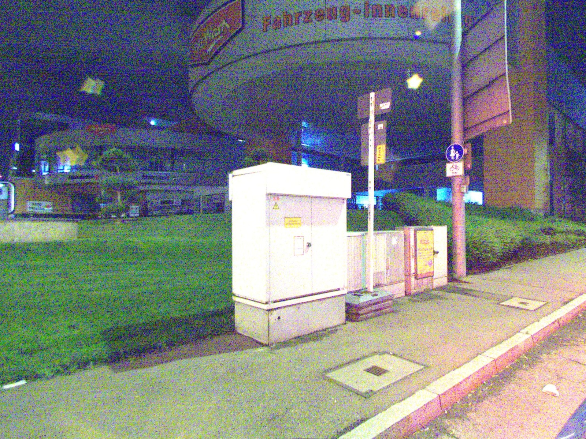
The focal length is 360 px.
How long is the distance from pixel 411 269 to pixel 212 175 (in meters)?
48.5

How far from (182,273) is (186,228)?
4978mm

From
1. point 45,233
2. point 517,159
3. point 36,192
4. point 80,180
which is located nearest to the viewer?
point 45,233

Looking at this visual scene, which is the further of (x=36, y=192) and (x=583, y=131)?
(x=36, y=192)

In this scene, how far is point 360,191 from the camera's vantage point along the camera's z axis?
57.1 m

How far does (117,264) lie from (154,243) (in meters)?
1.91

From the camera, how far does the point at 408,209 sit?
13.4 meters

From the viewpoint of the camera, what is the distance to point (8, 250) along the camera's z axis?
5.76 metres

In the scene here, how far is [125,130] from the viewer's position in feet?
159

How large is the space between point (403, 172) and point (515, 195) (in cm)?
2331

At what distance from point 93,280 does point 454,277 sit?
6860mm

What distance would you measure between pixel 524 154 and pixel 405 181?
75.9 feet

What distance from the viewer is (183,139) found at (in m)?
50.4

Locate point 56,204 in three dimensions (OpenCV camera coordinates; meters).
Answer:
(-35.78, -2.23, 56.76)

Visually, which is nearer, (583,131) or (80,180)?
(583,131)

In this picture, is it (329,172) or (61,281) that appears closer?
(329,172)

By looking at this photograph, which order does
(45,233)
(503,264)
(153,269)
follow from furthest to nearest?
(503,264), (45,233), (153,269)

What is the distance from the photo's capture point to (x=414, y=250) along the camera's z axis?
6465 millimetres

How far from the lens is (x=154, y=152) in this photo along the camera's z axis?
58423mm

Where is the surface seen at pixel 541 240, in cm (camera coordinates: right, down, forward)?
(1067, 88, 1518)

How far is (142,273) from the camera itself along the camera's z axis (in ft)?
19.1

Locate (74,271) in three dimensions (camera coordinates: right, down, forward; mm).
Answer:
(-3187, 738, 5463)

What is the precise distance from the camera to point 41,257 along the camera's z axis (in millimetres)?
5740
